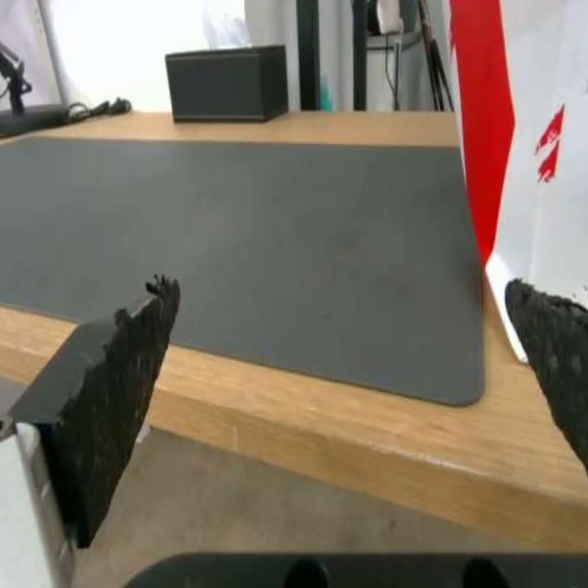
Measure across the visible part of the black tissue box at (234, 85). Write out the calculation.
Real size ≈ 22.9 cm
Opposite edges: (169, 89), (285, 82)
Apparent size = √((285 - 169)² + (89 - 82)²) = 116 px
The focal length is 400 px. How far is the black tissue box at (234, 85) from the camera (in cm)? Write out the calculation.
Depth = focal length × real size / apparent size = 400 × 22.9 / 116 = 79.0 cm
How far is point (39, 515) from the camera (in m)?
0.060
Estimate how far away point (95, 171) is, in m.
0.499
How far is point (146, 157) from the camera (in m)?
0.549
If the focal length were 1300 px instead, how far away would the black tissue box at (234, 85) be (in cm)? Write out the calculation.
Depth = focal length × real size / apparent size = 1300 × 22.9 / 116 = 256.6 cm
